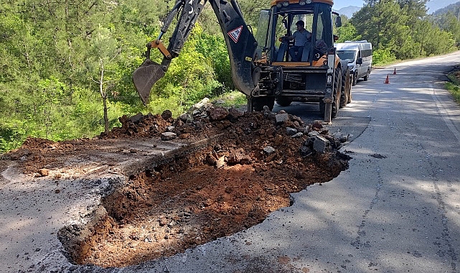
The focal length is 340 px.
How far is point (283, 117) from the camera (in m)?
7.473
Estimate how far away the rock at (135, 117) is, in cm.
773.8
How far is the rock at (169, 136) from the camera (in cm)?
692.6
